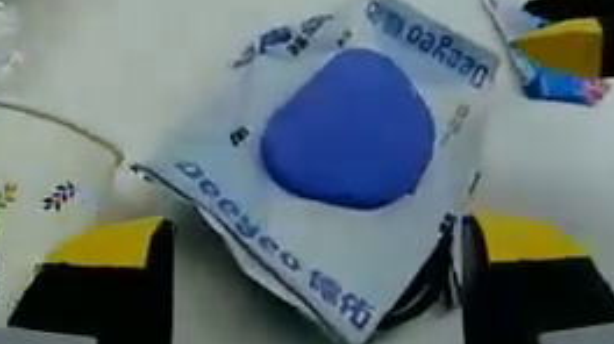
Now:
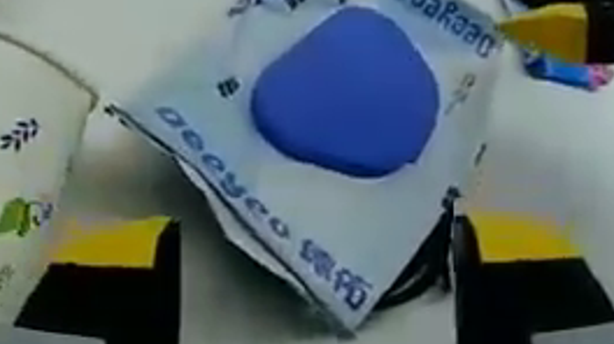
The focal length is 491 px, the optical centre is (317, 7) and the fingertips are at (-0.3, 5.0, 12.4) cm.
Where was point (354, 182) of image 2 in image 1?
[356, 214]
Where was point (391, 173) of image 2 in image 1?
[391, 203]
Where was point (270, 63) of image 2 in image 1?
[277, 110]
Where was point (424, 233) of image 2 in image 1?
[423, 257]
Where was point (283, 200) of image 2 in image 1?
[292, 235]
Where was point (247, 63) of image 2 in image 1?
[256, 112]
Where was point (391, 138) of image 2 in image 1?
[390, 170]
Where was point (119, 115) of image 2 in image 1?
[144, 172]
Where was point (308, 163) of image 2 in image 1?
[313, 200]
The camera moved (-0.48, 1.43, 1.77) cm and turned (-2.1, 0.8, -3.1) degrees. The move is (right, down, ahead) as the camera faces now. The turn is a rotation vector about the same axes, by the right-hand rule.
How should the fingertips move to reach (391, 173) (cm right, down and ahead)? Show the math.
Match in image 1: (391, 203)
Lens distortion: large, but it has little effect on this depth
Without the rotation = (391, 203) rotated by (2.1, -0.8, 3.1) degrees = (373, 186)
Disparity in x = 373 − 391 = -18 px
Pixels from centre = 373 − 317 = 56 px
Depth = (focal length × move right − pixels from centre × move ahead) / disparity = (491 × (-0.48) − 56 × 1.77) / (-18) = (-235.68 − 99.12) / (-18) = -334.8 / (-18) = 18.6 cm
Right of the camera ≈ 2.9 cm
Down from the camera ≈ 6.6 cm
Offset = (right, down, depth) − fingertips = (2.9, 6.6, 18.6) − (-0.3, 5.0, 12.4) = (3.2, 1.6, 6.2) cm
Would closing now pinch that exact spot? no
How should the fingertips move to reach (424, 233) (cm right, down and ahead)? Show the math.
Match in image 1: (423, 257)
Lens distortion: large, but it has little effect on this depth
Without the rotation = (423, 257) rotated by (2.1, -0.8, 3.1) degrees = (401, 239)
Disparity in x = 401 − 424 = -23 px
Pixels from centre = 401 − 317 = 84 px
Depth = (focal length × move right − pixels from centre × move ahead) / disparity = (491 × (-0.48) − 84 × 1.77) / (-23) = (-235.68 − 148.68) / (-23) = -384.36 / (-23) = 16.7 cm
Right of the camera ≈ 4.0 cm
Down from the camera ≈ 8.5 cm
Offset = (right, down, depth) − fingertips = (4.0, 8.5, 16.7) − (-0.3, 5.0, 12.4) = (4.3, 3.5, 4.3) cm
Would closing now pinch that exact spot? no
